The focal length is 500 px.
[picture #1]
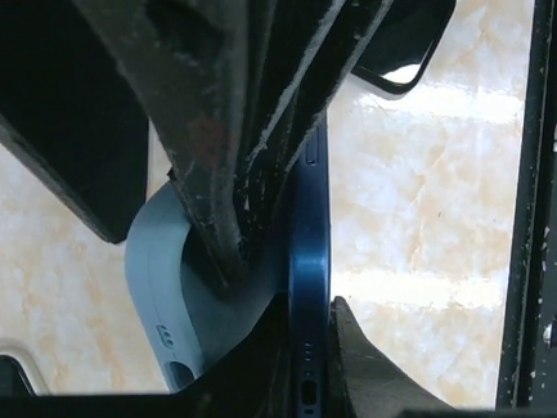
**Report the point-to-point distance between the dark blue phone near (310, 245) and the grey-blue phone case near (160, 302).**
1.2 inches.

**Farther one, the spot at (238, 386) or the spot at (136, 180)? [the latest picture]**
The spot at (136, 180).

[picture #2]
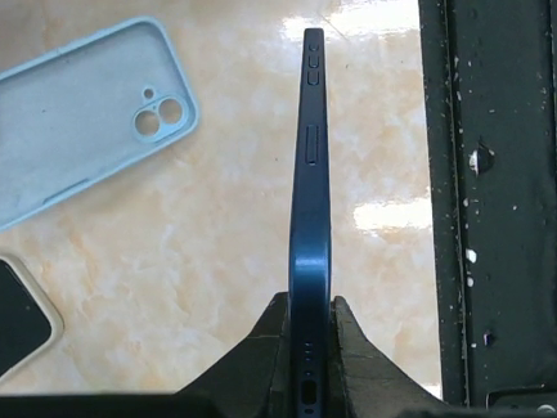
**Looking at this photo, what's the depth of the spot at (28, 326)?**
14.0 inches.

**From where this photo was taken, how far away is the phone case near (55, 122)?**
12.8 inches.

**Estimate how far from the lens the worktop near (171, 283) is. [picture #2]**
14.1 inches.

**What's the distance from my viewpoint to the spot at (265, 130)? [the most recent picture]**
13.7 inches.

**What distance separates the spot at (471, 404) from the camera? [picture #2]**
13.3 inches.

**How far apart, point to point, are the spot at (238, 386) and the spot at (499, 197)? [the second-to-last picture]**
11.2 inches.

